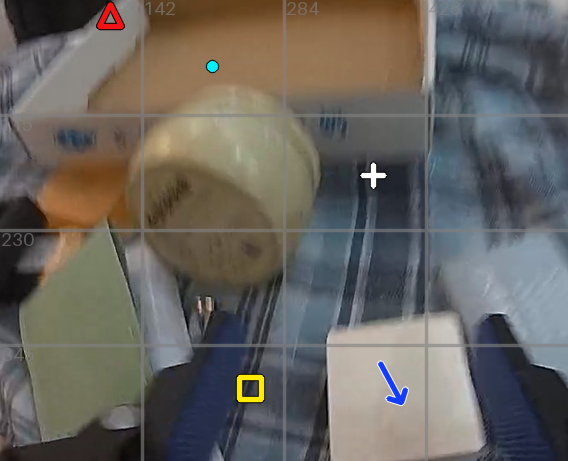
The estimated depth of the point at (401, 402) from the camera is 14 centimetres.
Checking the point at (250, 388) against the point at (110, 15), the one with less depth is the point at (250, 388).
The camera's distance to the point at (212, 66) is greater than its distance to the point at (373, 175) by 9 centimetres.
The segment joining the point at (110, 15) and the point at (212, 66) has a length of 10 centimetres.
